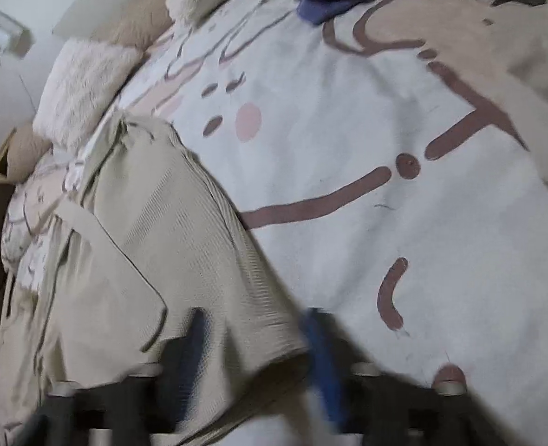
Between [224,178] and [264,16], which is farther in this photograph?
[264,16]

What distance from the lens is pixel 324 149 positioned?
157 millimetres

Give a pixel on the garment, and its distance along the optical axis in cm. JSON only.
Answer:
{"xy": [161, 249], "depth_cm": 19.6}

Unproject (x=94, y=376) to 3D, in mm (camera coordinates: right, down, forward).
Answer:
(-162, 137, 195)

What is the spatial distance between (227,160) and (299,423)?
0.178 meters

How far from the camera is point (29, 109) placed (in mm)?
956

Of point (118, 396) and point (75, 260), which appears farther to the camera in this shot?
point (75, 260)

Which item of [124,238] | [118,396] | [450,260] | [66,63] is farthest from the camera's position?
[66,63]

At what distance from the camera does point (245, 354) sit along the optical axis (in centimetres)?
11.5

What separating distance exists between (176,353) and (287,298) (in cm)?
6.0

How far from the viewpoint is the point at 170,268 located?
0.590 feet

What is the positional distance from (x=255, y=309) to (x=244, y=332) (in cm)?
1.2

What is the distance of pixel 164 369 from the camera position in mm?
76

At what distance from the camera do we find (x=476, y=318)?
7.4 centimetres

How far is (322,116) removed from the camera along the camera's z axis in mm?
170

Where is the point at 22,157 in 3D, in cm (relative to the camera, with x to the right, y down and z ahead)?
(-102.1, -29.4, 81.9)

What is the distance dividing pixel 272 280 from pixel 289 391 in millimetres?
54

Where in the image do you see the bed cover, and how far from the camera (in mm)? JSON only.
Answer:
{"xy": [347, 132], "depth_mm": 153}

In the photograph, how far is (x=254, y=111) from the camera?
0.219 m
